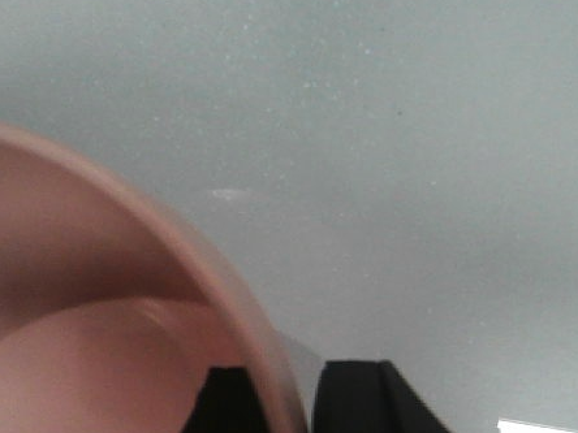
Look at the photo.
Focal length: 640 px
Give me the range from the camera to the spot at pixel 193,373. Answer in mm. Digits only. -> 156
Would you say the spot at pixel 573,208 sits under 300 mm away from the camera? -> yes
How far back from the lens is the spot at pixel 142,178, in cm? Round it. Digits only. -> 19
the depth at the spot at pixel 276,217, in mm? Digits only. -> 183
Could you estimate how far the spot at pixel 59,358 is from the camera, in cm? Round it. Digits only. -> 16
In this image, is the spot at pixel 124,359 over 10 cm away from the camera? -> yes
